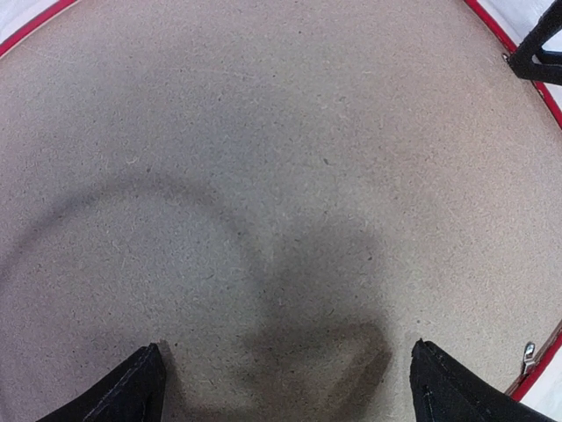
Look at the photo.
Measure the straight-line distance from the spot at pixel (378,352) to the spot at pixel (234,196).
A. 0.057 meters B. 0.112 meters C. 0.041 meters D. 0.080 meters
D. 0.080 meters
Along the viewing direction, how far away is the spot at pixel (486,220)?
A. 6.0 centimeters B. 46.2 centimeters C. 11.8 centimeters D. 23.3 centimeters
C. 11.8 centimeters
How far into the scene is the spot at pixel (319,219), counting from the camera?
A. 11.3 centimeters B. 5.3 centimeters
A. 11.3 centimeters
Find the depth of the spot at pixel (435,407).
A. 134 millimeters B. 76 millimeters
B. 76 millimeters
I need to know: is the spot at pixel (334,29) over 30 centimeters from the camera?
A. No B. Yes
A. No
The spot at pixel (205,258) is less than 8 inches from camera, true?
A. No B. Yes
B. Yes
